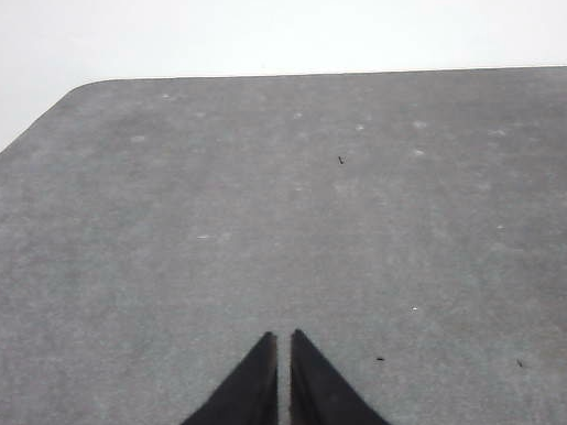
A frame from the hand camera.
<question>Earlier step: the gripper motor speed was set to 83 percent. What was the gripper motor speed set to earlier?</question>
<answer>83 percent</answer>
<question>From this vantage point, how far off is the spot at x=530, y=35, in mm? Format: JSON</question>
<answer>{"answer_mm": 694}</answer>
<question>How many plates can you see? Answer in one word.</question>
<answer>Zero</answer>
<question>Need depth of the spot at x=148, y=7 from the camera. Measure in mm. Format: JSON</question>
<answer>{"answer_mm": 662}</answer>
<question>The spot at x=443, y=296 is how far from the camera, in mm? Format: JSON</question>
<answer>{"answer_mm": 310}</answer>
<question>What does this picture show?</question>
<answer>It shows a mostly bare, mottled grey surface with a dark gripper reaching in from the bottom edge.</answer>
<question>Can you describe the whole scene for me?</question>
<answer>A wide, mottled grey surface fills most of the view, with a plain white background beyond its far edge. A few tiny dark specks and pale scuffs are scattered across it. The dark, pointed tips of a gripper come in at the bottom centre.</answer>
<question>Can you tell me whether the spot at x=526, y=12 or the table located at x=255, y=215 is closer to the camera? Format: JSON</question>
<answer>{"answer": "table located at x=255, y=215"}</answer>
